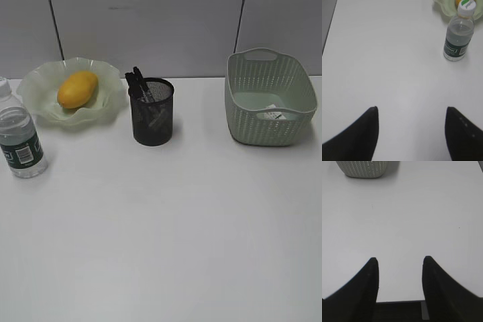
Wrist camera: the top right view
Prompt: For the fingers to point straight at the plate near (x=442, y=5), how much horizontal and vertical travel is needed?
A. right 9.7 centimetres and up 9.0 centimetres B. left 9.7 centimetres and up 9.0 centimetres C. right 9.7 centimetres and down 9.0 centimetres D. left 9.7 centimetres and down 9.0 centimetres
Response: A.

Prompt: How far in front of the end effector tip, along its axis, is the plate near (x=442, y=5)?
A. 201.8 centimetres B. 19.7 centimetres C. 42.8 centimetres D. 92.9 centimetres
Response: C.

